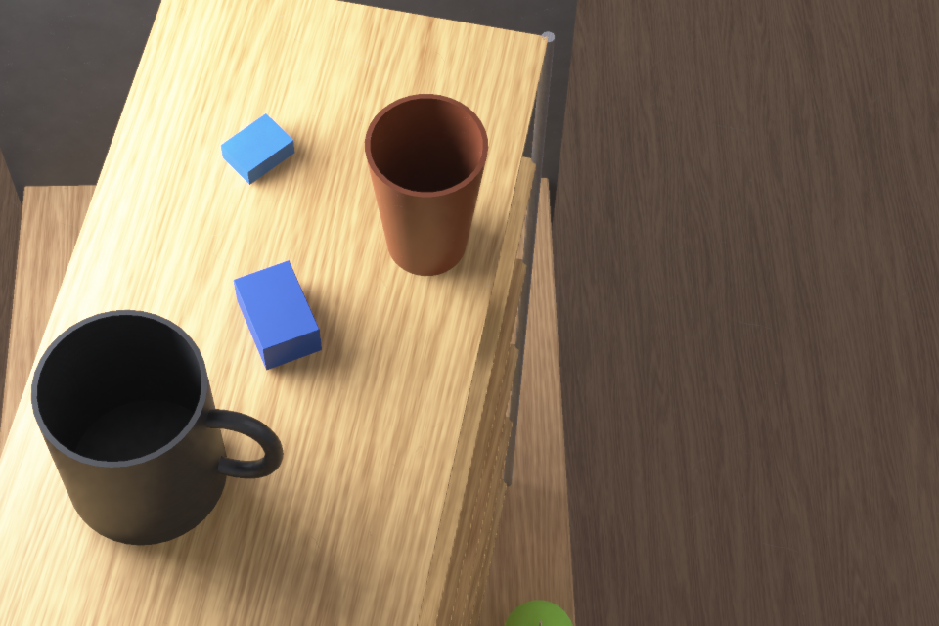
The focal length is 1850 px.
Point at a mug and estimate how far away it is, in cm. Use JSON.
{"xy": [134, 412], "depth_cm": 104.0}
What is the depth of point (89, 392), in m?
1.009
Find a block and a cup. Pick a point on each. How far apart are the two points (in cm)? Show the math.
Block: at (257, 149), depth ≈ 111.4 cm
Cup: at (426, 161), depth ≈ 107.2 cm
Offset in the image plane ≈ 10.3 cm
Depth offset = 111.4 - 107.2 = 4.2 cm
Total distance = √(offset in the image plane² + depth offset²) = √(10.3² + 4.2²) = 11.1 cm
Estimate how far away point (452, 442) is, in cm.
103.9
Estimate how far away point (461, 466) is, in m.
1.186
